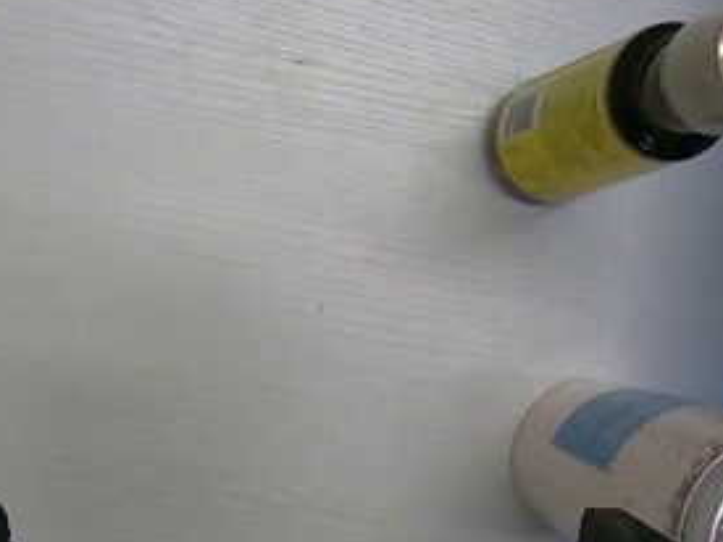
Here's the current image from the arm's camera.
(1) What's the camera's distance to pixel (542, 411)? [centimeters]
Solution: 37.4
(2) Camera distance of pixel (421, 88)? [centimeters]
Solution: 38.3
(3) please estimate depth for pixel (364, 295)
[centimeters]
Solution: 37.8
(4) Distance of pixel (164, 282) from the lens? [centimeters]
Solution: 36.6
(5) Find the distance between pixel (209, 235) and the camera. [centimeters]
Solution: 36.9
(6) Say the depth of pixel (53, 472). [centimeters]
Solution: 35.8
(7) At what distance from the camera does pixel (245, 506) appear? [centimeters]
Solution: 36.9
